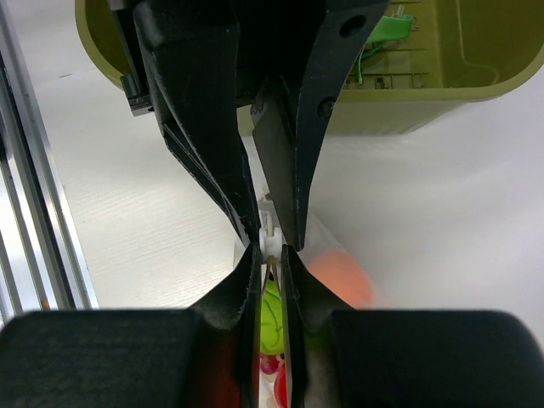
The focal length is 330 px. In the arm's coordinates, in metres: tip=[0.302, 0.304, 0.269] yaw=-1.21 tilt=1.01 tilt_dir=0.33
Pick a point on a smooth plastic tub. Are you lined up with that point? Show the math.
Smooth plastic tub: at (469, 50)
Where the gripper would land, going straight down: (271, 251)
Offset right in the picture ≈ 0.229 m
Offset up in the picture ≈ 0.221 m
Picture right, in the arm's axes = (cos(yaw), sin(yaw)) = (cos(-1.21), sin(-1.21)) = (0.353, -0.936)
Picture up, in the arm's axes = (-sin(yaw), cos(yaw)) = (0.936, 0.353)
Move = offset right × picture right + offset up × picture up = 0.229 × (0.353, -0.936) + 0.221 × (0.936, 0.353) = (0.288, -0.136) m
New position = tip + move = (0.302, 0.304) + (0.288, -0.136) = (0.590, 0.168) m
Distance to move = √(0.288² + (-0.136)²) = 0.318 m
Lined up (within 0.02 m)? 0.318 ≥ 0.02, so no
